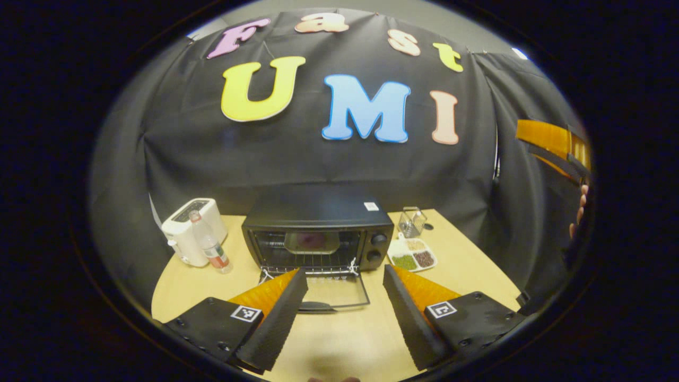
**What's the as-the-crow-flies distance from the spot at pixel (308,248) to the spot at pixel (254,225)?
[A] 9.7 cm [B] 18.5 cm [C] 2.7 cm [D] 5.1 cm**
B

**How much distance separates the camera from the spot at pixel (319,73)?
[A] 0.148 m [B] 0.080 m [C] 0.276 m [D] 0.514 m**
D

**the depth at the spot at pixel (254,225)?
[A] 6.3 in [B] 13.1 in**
B

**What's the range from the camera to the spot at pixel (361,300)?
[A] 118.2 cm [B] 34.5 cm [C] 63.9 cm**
B

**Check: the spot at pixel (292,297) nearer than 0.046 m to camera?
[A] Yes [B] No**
B

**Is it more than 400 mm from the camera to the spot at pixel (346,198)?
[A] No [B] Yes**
B

